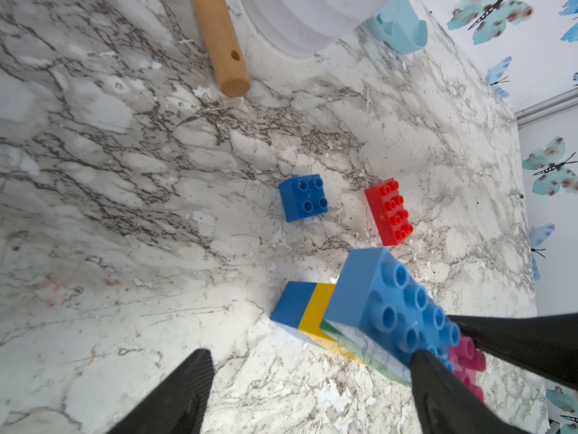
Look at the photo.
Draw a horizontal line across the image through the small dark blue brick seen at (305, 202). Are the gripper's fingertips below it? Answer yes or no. yes
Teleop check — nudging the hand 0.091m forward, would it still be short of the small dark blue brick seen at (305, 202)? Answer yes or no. yes
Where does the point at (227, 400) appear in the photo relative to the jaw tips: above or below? below
